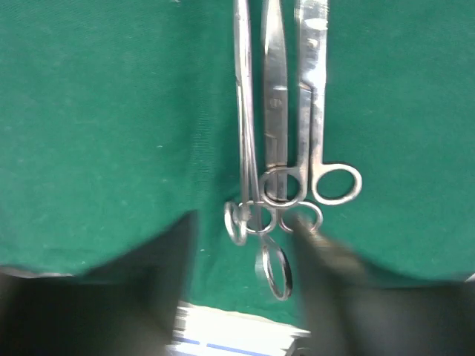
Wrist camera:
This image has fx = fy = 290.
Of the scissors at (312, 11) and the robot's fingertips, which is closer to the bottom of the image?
the robot's fingertips

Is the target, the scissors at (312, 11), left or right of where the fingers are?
right

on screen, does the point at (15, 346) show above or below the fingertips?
below

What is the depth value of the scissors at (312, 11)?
111 millimeters

